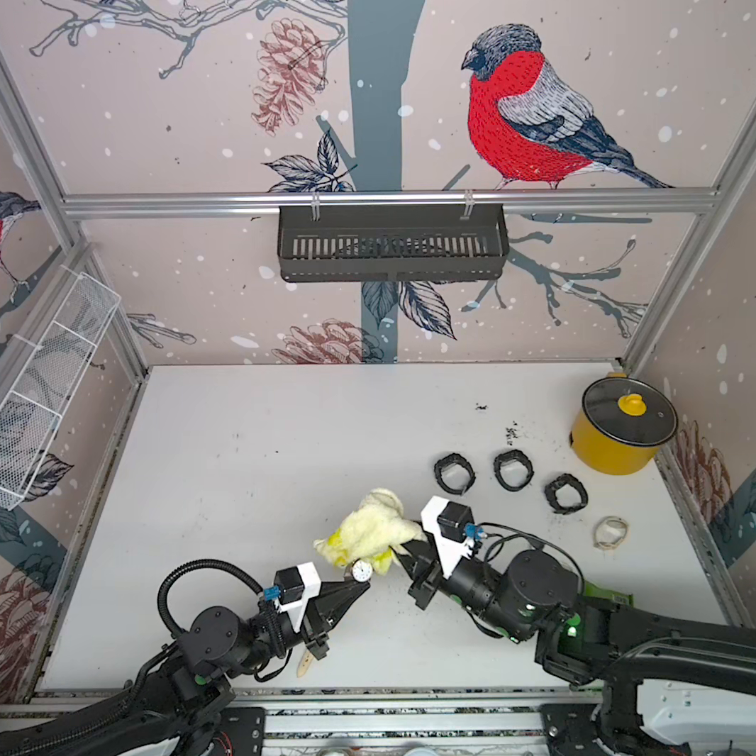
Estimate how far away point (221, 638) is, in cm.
57.5
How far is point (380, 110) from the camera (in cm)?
86.7
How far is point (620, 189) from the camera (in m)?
0.947
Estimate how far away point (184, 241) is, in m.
1.036
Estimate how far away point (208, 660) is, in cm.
57.4
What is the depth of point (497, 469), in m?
1.024
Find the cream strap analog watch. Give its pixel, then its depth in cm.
(608, 531), 95.9 cm
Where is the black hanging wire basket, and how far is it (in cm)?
(378, 242), 107.9 cm
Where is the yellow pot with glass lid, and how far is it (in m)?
(622, 420), 0.975 m
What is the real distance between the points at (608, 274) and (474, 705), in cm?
86.9
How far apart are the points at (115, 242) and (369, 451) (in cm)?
65.8
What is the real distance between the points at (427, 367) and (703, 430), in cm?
58.1
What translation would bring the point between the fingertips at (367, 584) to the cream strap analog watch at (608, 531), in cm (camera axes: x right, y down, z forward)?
45.4, -0.6, 27.4
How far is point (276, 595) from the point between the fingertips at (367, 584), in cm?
14.5
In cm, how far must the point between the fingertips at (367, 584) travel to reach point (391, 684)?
22.5
